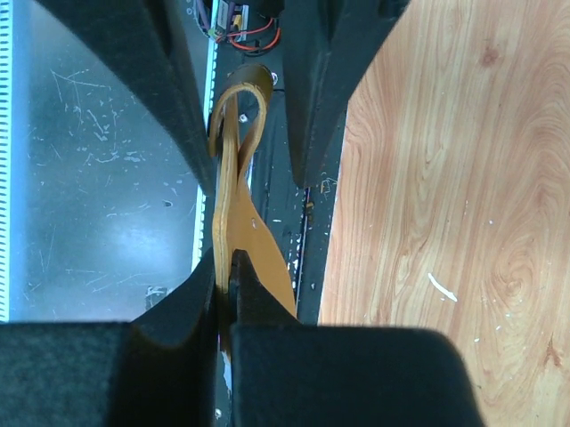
1. What's the distance from my viewpoint to the point at (145, 128)? Report lengths in cm. A rough figure will do.
46
2. What's the distance from my viewpoint to the point at (124, 211)? Report lengths in cm. A rough figure will do.
48
3. What's the distance from my viewpoint to the point at (362, 147)? Report lengths in cm. A rough figure will do.
39
4. What's the distance from my viewpoint to the point at (77, 239)? Report lengths in cm. A rough figure will do.
51
5. What's the distance from my viewpoint to the point at (294, 267)? Report lengths in cm. A rough figure will do.
42
6. What's the distance from my viewpoint to the point at (48, 34)? Report lengths in cm. A rough figure will do.
50
